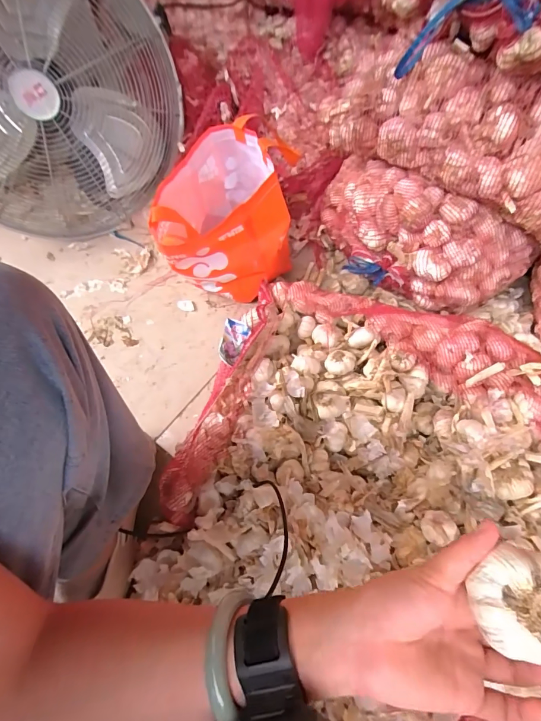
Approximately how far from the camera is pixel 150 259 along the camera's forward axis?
865mm

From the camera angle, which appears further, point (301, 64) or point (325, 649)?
point (301, 64)

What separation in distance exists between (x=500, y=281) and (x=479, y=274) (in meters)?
0.04

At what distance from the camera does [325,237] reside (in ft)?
2.67

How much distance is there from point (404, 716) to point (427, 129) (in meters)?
0.71

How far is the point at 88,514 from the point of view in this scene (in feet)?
1.29

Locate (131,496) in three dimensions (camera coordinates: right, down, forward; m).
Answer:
(-0.184, 0.180, 0.485)

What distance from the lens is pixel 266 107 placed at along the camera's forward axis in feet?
2.75

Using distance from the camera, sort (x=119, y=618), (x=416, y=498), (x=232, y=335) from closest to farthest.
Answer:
(x=119, y=618), (x=416, y=498), (x=232, y=335)

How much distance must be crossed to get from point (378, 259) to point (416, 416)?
29.3 cm

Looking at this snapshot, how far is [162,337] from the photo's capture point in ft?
2.49

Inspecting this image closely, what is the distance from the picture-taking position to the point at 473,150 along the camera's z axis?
501 millimetres

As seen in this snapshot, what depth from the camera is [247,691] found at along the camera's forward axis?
0.22 m

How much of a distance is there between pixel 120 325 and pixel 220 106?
529mm

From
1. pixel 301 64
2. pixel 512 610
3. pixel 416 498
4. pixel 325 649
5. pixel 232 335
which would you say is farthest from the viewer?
pixel 301 64

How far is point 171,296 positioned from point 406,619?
728 millimetres

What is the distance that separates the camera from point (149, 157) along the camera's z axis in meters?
0.80

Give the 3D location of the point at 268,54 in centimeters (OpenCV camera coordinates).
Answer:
(-0.5, -66.3, 79.5)

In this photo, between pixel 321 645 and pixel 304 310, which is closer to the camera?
pixel 321 645

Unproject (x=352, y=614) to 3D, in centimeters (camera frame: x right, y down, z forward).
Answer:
(5.1, 16.0, 23.0)

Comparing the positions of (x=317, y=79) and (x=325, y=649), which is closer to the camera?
(x=325, y=649)

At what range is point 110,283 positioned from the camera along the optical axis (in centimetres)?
83.4
